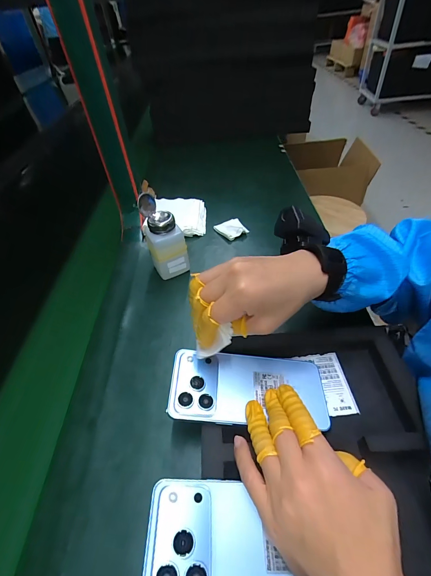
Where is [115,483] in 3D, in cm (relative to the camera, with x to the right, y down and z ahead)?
(-9.8, 19.0, 27.8)

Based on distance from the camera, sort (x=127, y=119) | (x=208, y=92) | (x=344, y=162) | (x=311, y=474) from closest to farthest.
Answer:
1. (x=311, y=474)
2. (x=208, y=92)
3. (x=127, y=119)
4. (x=344, y=162)

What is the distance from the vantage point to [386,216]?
75.05 inches

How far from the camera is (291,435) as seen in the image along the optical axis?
0.794 ft

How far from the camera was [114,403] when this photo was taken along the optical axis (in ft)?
1.09

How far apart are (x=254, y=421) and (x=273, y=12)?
83.7 cm

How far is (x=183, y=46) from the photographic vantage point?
0.71 metres

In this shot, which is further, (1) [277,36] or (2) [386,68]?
(2) [386,68]

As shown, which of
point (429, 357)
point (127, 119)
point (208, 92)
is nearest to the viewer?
point (429, 357)

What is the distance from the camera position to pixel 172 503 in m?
0.23

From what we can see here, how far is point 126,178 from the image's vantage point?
0.51 meters

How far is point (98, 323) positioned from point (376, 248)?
367 mm

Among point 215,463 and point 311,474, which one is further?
point 215,463

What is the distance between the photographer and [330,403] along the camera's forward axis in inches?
12.24

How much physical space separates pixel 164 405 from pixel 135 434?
0.132ft

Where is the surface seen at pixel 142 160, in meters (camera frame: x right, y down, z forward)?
(-0.185, -0.325, 0.733)

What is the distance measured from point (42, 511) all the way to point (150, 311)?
9.82 inches

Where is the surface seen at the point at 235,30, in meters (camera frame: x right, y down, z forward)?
(0.040, -0.532, 0.599)

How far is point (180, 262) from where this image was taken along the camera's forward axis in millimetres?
463

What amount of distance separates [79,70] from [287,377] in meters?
0.48

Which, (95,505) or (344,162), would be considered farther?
(344,162)

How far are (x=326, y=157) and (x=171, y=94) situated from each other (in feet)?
2.75

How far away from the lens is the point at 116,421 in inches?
12.54
